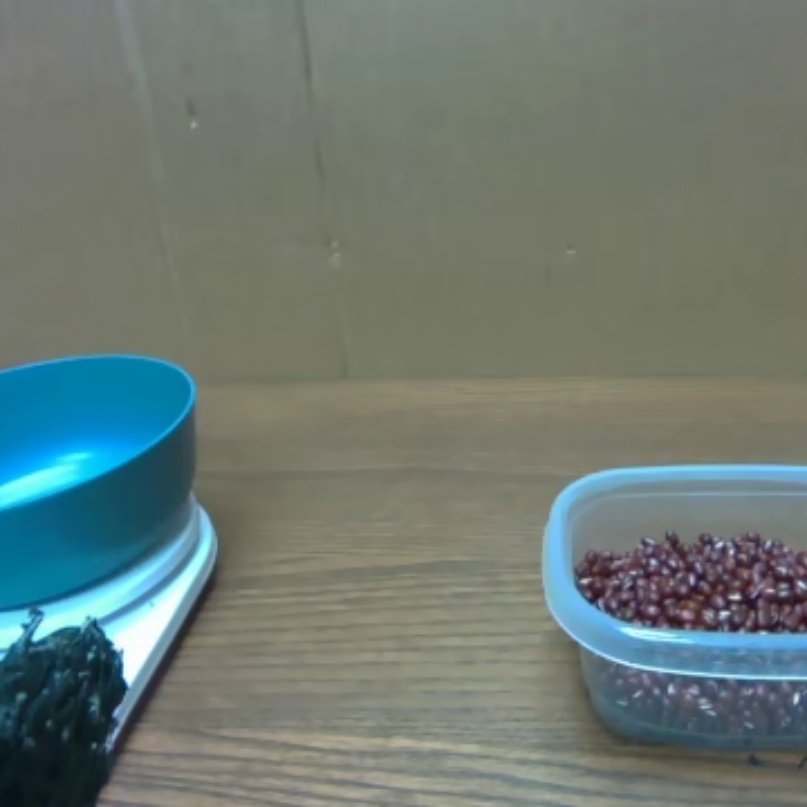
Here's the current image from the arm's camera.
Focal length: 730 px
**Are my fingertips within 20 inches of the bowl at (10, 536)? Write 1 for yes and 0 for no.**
1

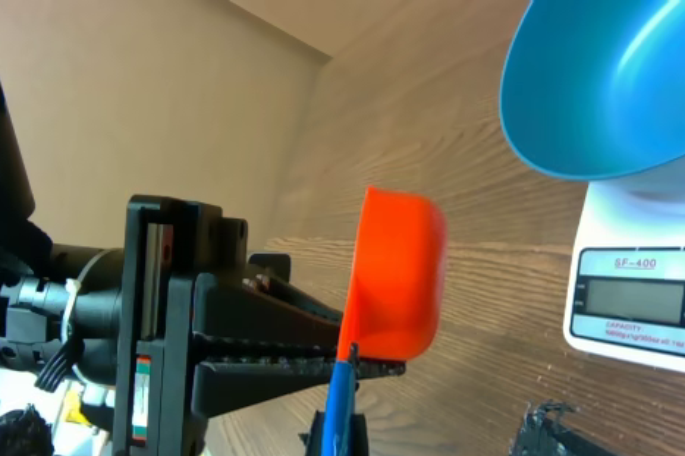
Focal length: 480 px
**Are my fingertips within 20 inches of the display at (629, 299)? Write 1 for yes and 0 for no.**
1

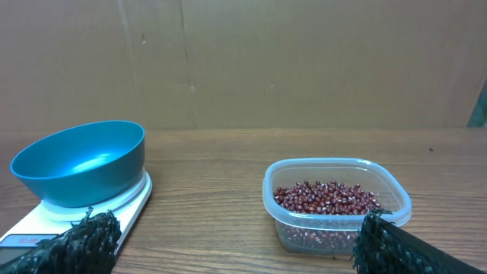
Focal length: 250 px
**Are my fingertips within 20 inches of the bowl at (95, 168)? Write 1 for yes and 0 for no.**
1

